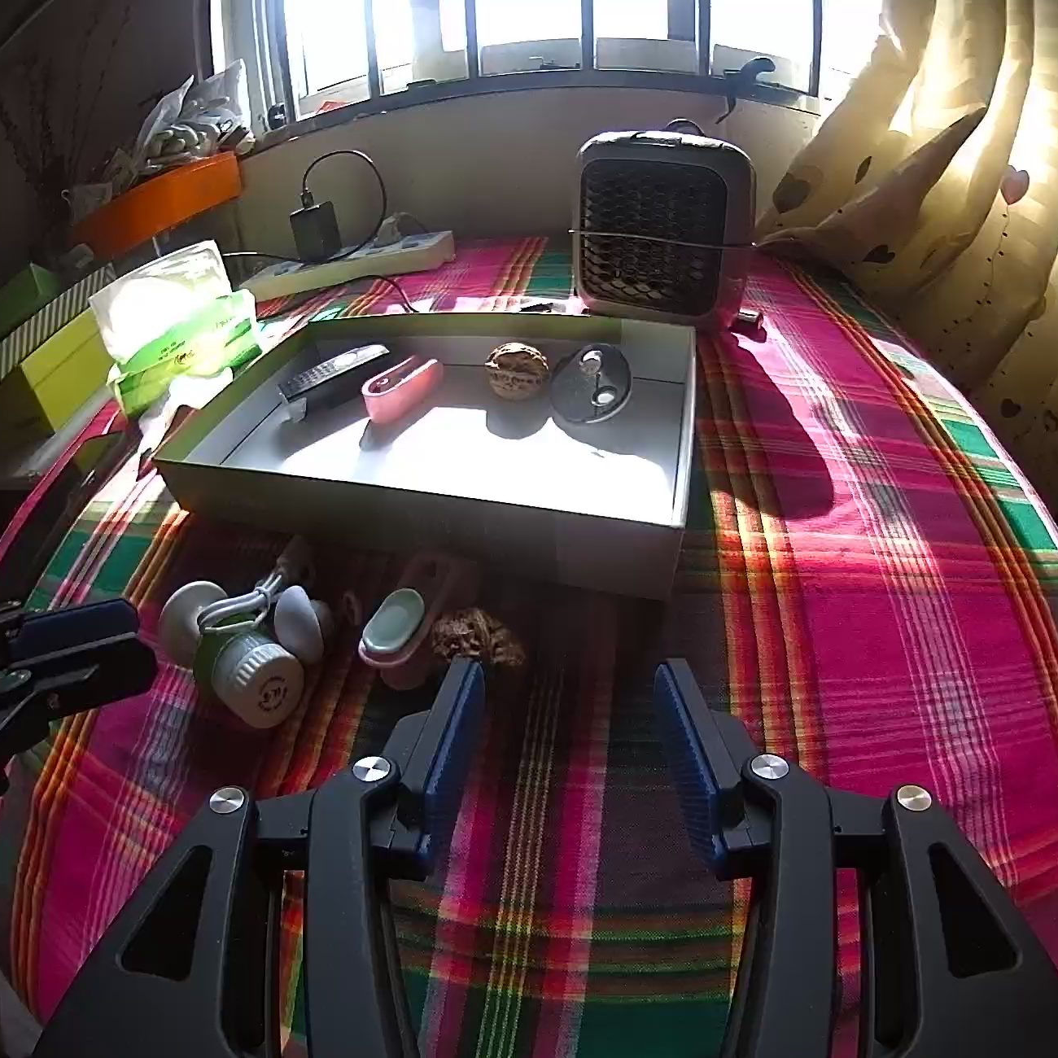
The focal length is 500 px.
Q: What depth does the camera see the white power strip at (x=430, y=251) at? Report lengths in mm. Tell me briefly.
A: The white power strip at (x=430, y=251) lies at roughly 419 mm from the camera.
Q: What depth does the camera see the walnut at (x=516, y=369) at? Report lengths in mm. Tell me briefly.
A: The walnut at (x=516, y=369) lies at roughly 231 mm from the camera.
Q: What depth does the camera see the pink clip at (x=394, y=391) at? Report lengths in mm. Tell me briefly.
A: The pink clip at (x=394, y=391) lies at roughly 232 mm from the camera.
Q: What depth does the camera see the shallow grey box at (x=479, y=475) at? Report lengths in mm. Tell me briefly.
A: The shallow grey box at (x=479, y=475) lies at roughly 209 mm from the camera.
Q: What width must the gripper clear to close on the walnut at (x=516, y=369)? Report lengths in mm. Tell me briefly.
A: Measured across, the walnut at (x=516, y=369) comes to 30 mm.
